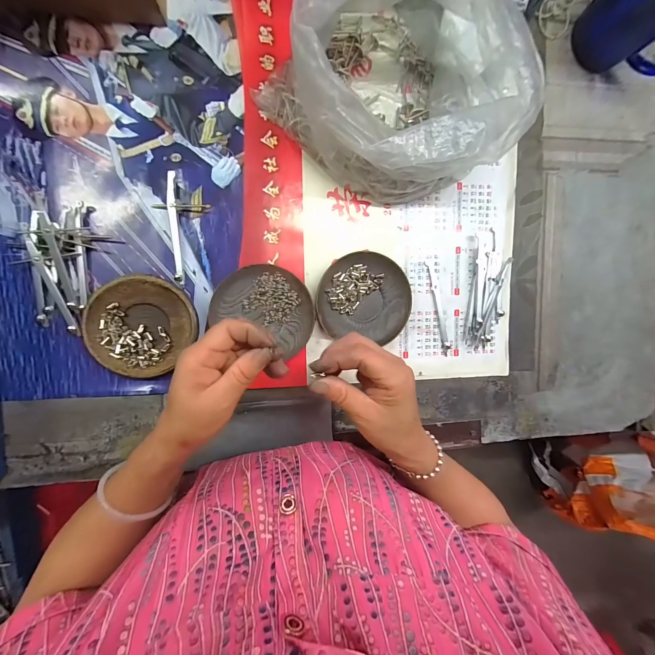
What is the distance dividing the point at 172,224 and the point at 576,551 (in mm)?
2026

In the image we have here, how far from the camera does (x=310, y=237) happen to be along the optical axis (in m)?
0.362

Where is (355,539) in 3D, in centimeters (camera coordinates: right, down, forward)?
(2.2, 16.5, 22.9)

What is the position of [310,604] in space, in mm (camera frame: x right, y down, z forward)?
(-11, 186, 199)

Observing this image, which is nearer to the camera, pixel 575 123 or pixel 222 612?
pixel 222 612

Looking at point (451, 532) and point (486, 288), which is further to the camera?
point (486, 288)

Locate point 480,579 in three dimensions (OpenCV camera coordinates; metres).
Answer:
(0.111, 0.182, 0.213)

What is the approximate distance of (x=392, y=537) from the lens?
227 mm

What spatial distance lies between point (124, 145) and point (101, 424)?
1.027 ft

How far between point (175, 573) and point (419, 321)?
1.116 ft

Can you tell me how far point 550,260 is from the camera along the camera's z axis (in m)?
0.404

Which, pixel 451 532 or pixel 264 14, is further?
pixel 264 14

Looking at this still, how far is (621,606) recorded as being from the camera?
1.279 metres

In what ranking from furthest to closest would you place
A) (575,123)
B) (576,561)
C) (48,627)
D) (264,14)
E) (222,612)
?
(576,561), (575,123), (264,14), (48,627), (222,612)

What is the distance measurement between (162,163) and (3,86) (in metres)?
0.158

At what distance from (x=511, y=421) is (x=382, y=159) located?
380 mm

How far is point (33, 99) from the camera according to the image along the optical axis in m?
0.309

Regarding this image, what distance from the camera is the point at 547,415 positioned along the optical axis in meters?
0.417

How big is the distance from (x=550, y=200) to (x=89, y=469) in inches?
26.37

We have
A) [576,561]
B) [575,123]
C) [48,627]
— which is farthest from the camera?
[576,561]

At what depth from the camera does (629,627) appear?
4.175 feet

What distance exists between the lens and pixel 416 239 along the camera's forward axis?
37.6 centimetres

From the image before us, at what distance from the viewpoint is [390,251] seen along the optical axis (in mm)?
373
